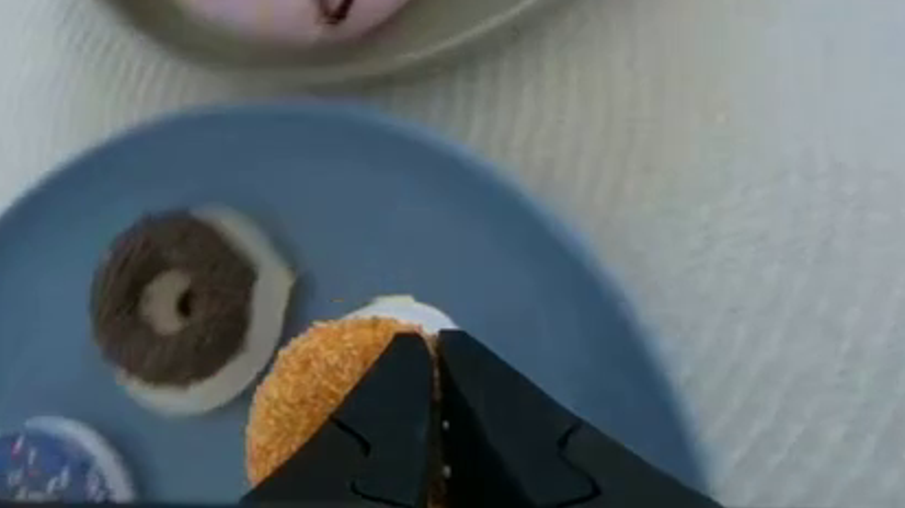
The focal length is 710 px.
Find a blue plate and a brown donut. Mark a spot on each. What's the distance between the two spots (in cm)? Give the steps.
Blue plate: pixel (391, 217), depth ≈ 16.8 cm
Brown donut: pixel (176, 276), depth ≈ 17.2 cm
Offset across the image ≈ 5.4 cm
Depth offset = 17.2 - 16.8 = 0.4 cm
Total distance = √(offset across the image² + depth offset²) = √(5.4² + 0.4²) = 5.4 cm
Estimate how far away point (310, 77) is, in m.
0.183
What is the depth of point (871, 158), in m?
0.151
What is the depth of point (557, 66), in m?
0.175
